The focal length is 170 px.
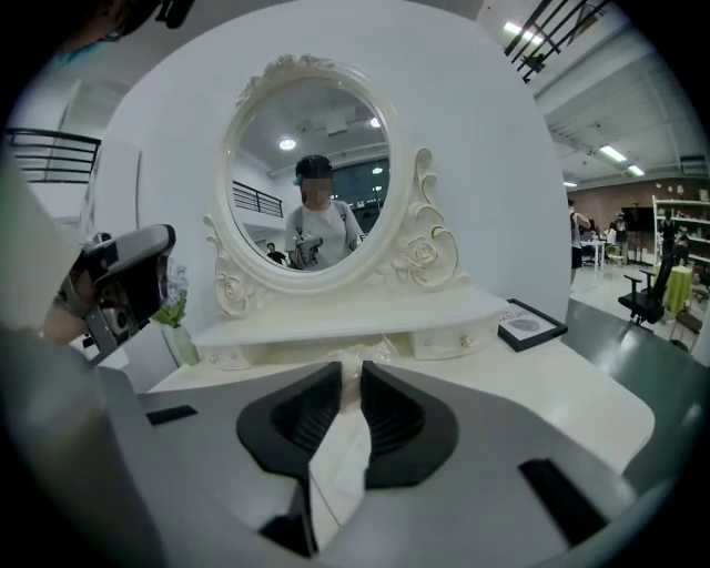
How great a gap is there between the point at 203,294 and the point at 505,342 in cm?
82.7

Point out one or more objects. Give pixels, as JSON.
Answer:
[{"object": "pale makeup packet", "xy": [338, 467]}]

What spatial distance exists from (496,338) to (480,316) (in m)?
0.113

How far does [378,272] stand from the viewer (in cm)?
37.2

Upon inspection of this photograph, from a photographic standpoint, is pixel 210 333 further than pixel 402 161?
Yes

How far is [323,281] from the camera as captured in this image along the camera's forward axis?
0.377 metres

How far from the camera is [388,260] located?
0.362m

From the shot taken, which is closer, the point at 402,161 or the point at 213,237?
the point at 402,161

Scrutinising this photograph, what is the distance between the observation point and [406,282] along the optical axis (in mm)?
370

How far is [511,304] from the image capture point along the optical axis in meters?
0.372

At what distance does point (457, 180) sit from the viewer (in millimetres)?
309

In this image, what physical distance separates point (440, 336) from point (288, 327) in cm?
29.8

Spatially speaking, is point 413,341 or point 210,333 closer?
point 413,341

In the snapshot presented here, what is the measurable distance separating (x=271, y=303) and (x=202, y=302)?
29.4cm

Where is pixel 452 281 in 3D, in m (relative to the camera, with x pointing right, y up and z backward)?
(0.219, 0.000, -0.356)

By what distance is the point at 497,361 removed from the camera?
0.227 m

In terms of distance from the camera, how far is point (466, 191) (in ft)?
1.032

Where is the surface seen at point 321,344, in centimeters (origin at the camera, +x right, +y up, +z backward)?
(-9.2, -16.4, -41.4)
